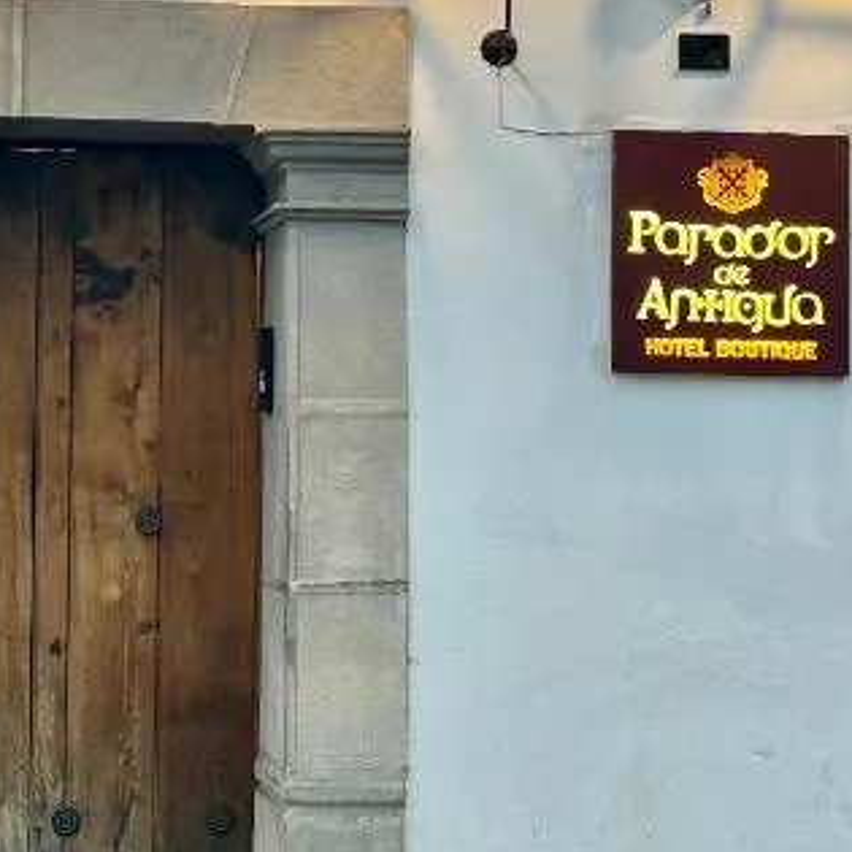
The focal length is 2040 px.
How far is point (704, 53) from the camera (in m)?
5.64
